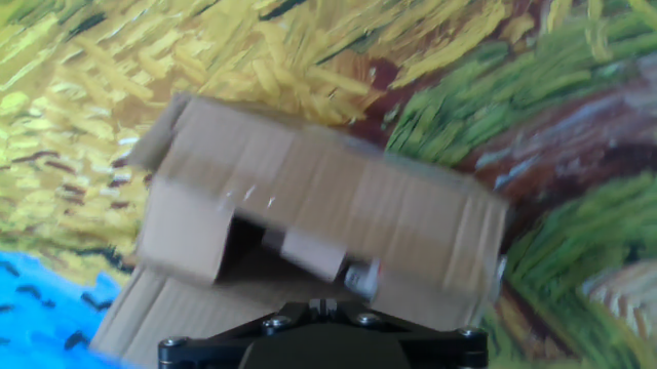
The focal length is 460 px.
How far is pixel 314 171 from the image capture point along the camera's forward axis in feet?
0.850

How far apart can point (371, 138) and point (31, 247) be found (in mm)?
367

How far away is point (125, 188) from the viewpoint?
450 mm

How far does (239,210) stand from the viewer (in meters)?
0.248

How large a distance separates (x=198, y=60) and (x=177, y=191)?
18.1 centimetres

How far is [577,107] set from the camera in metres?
0.369

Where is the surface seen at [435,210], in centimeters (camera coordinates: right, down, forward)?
(5.6, 1.6, 25.0)

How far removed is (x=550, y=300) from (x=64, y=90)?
0.483 meters

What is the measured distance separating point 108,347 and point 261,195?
134 millimetres

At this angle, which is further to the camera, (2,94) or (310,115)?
(2,94)

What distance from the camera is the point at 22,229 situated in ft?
1.565

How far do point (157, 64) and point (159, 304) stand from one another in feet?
0.786

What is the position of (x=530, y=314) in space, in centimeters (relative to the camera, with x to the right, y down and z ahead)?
(16.7, 11.3, 39.2)

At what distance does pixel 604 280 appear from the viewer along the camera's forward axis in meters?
0.378

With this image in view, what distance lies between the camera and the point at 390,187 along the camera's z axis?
256 millimetres

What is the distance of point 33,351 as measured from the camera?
494 mm

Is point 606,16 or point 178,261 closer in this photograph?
point 178,261

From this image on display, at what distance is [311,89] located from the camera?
406 mm

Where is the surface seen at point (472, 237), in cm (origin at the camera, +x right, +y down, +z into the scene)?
(7.4, 3.0, 24.3)

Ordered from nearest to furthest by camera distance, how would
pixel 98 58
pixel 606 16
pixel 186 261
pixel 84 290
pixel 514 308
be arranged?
pixel 186 261, pixel 606 16, pixel 514 308, pixel 98 58, pixel 84 290

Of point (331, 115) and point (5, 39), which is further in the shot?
point (5, 39)

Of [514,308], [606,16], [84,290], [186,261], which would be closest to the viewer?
[186,261]

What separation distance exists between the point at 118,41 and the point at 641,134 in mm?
456
